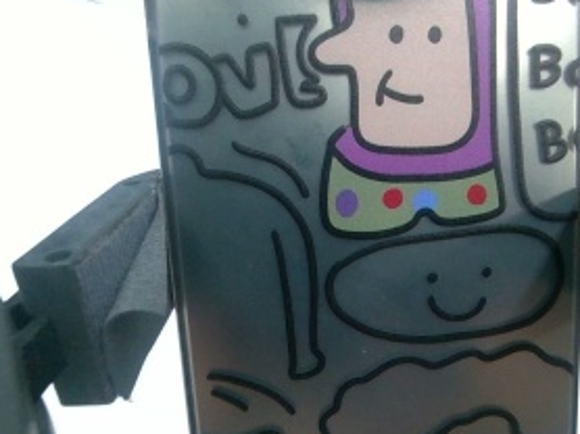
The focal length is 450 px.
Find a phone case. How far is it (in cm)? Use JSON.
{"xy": [368, 94], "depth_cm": 7.6}
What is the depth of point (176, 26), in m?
0.071
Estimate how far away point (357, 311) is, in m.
0.081
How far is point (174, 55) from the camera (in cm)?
7.2
